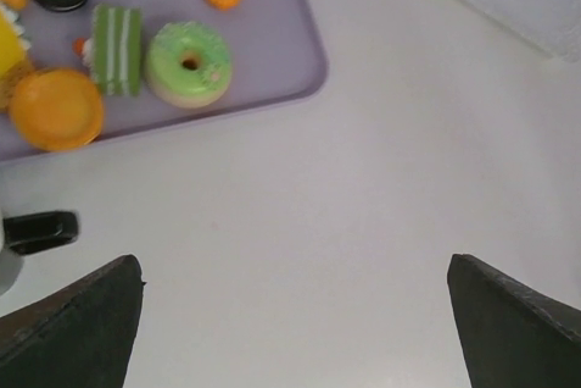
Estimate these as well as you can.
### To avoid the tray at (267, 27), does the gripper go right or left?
right

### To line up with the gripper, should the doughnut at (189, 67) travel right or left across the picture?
right

